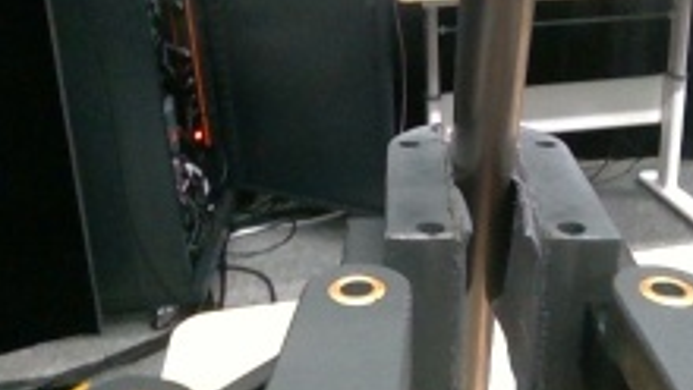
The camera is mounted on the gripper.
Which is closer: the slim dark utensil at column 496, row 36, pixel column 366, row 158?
The slim dark utensil at column 496, row 36.

